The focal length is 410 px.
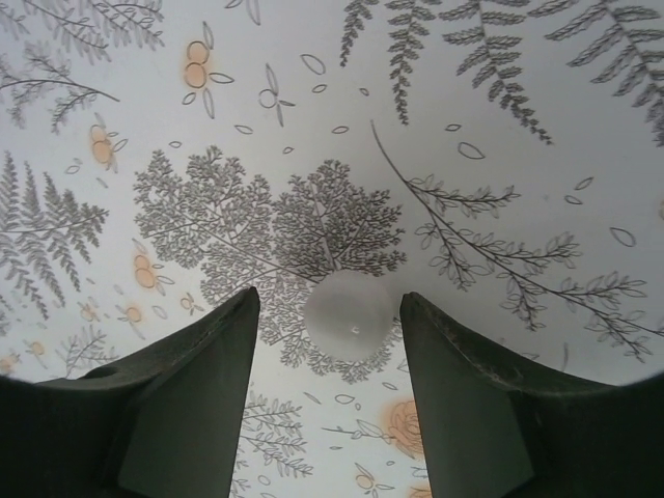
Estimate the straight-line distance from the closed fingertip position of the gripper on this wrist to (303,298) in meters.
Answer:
0.020

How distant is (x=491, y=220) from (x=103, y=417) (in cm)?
11.8

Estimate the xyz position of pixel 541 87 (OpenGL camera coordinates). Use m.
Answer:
(0.060, 0.046, -0.117)

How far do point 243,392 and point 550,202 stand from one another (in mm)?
111

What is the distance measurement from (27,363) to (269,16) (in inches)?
9.93

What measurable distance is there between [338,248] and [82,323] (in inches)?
6.25

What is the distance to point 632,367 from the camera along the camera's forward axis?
0.131 metres

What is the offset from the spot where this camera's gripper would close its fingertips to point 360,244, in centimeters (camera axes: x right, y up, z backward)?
(1.1, 2.0, -0.1)

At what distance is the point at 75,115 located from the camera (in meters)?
0.179

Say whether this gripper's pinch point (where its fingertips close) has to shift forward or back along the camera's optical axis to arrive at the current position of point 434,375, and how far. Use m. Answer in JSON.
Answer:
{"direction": "back", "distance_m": 0.046}

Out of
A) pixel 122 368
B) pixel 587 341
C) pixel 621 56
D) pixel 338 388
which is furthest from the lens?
pixel 338 388

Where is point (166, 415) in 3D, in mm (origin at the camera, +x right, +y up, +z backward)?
(-28, -29, -69)

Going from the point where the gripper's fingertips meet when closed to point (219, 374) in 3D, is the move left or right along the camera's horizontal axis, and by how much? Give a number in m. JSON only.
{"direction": "left", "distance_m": 0.026}

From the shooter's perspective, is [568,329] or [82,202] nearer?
[568,329]

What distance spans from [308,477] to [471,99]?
0.592 feet

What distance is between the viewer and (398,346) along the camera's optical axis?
158 mm

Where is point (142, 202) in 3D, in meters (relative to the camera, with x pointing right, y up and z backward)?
(-0.085, 0.020, -0.180)

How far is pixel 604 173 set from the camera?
118 mm

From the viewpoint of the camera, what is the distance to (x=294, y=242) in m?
0.160

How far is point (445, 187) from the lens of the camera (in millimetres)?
134

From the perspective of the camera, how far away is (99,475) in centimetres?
5.6

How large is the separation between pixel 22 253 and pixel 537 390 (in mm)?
257

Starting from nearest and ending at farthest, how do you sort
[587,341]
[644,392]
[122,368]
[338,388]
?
[644,392] < [122,368] < [587,341] < [338,388]

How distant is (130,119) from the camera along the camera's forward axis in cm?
16.9

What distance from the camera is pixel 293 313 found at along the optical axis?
17.0 cm

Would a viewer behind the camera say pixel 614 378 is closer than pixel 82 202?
Yes

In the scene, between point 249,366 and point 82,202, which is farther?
point 82,202
